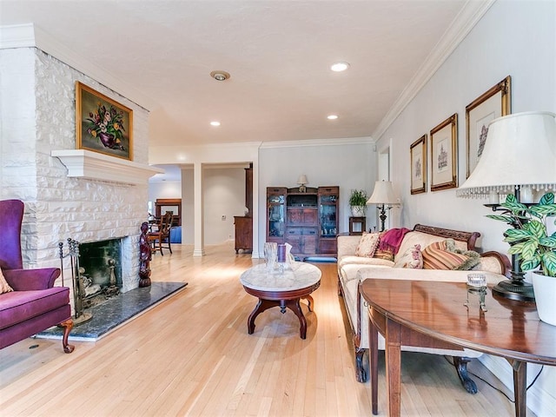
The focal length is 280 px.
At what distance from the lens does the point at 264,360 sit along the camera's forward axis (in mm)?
2086

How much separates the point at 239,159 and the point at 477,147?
493cm

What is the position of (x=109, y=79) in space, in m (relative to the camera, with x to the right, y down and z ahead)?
(-1.86, -1.42, 3.13)

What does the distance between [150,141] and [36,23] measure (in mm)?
3866

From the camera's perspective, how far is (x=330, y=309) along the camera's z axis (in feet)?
10.2

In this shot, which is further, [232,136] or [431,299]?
[232,136]

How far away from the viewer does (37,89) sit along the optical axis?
7.95ft

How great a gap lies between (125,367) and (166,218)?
547cm

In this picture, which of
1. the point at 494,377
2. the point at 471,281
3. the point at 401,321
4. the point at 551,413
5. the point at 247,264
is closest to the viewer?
the point at 401,321

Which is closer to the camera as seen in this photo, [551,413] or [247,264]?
[551,413]

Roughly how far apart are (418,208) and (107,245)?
12.3ft

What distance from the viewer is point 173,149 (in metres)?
6.51

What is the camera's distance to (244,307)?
319 centimetres

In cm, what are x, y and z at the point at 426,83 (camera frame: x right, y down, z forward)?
(157, -131, 298)

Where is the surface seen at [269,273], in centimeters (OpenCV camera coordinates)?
(-8, 64, 282)

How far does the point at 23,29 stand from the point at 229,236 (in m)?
7.36

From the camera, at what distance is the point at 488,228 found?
194 centimetres

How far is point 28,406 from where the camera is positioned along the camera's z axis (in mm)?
1604

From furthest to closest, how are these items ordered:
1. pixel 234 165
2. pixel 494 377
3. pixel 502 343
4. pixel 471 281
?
pixel 234 165 → pixel 494 377 → pixel 471 281 → pixel 502 343

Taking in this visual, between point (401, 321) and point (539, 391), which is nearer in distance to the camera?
point (401, 321)

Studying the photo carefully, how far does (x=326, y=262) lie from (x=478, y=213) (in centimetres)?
384

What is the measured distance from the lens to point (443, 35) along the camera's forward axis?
2.35 m

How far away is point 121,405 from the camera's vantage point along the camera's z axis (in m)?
1.61
